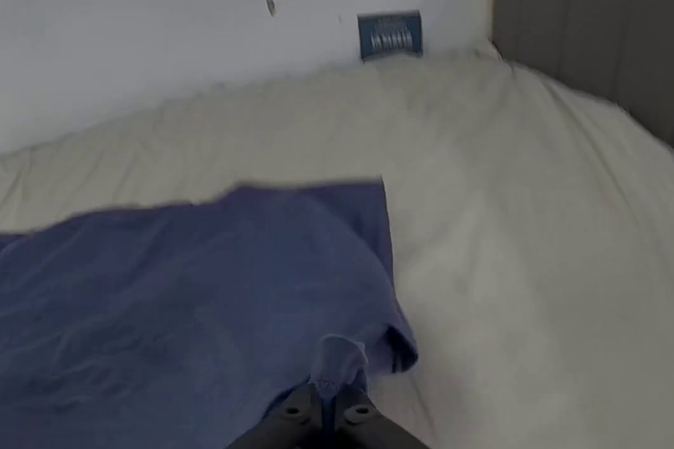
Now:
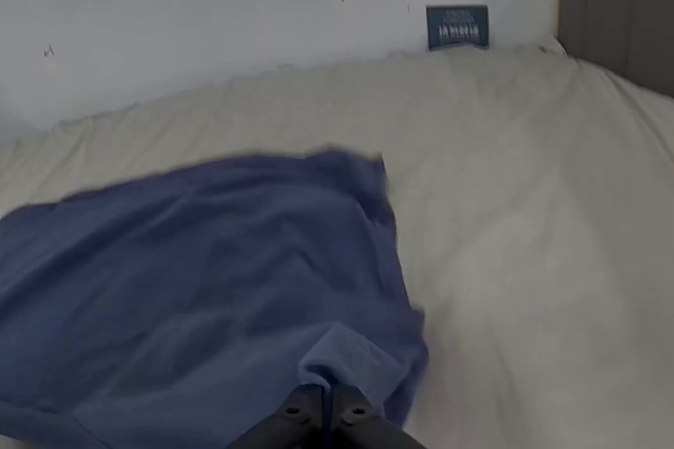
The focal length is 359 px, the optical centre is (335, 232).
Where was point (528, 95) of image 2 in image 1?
[459, 107]
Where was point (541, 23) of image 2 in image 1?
[475, 26]
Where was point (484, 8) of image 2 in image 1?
[417, 14]
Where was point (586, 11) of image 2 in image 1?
[520, 14]
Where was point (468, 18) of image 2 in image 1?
[401, 26]
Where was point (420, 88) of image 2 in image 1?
[350, 106]
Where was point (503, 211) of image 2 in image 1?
[429, 241]
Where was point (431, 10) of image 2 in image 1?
[362, 20]
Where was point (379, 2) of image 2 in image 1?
[311, 15]
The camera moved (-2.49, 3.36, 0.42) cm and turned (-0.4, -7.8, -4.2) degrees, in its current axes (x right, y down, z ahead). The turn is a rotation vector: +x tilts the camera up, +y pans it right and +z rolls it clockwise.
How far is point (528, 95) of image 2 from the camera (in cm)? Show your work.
In image 1: (459, 107)
Lens distortion: too large to triangulate
Estimated depth ~ 50.4 cm
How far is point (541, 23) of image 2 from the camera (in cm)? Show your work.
In image 1: (475, 26)
Lens distortion: too large to triangulate
Estimated depth ~ 81.3 cm
